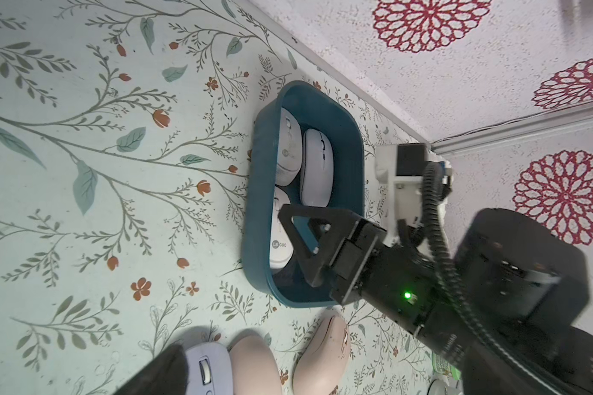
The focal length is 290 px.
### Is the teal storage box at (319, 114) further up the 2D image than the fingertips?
yes

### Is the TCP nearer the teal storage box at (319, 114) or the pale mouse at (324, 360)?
the pale mouse

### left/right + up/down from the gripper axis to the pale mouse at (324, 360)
0.5 cm to the left, then 24.8 cm down

